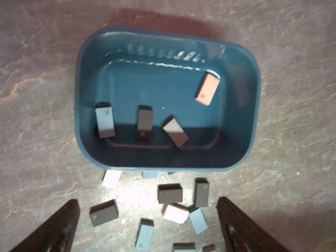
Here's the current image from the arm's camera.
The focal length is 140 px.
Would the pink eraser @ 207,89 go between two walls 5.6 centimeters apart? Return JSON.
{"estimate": true}
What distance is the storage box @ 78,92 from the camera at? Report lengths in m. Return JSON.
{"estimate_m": 0.166}
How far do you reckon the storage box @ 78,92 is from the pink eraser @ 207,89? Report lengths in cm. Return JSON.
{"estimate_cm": 19.9}
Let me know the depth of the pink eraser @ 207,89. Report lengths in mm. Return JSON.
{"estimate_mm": 242}
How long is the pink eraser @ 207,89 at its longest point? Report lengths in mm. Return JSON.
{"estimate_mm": 49}
